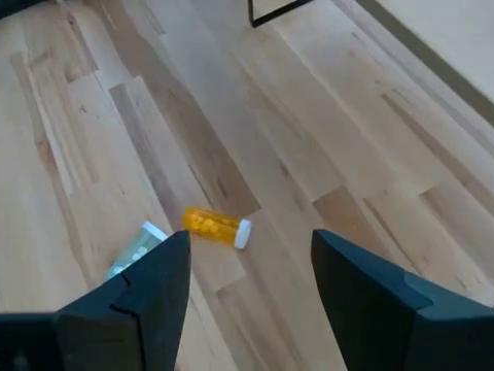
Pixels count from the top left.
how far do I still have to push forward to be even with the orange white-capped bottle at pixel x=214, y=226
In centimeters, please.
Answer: around 18.8 cm
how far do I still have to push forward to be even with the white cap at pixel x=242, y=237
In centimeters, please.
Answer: around 17.7 cm
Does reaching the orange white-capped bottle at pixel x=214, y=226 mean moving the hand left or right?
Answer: left
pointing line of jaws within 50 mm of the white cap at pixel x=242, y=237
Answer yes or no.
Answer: no
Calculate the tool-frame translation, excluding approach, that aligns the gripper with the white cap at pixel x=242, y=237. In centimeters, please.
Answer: 0.6 cm to the right, 9.8 cm down
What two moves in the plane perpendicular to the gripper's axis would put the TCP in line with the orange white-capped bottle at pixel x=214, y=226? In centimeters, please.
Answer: 2.0 cm to the left, 9.2 cm down
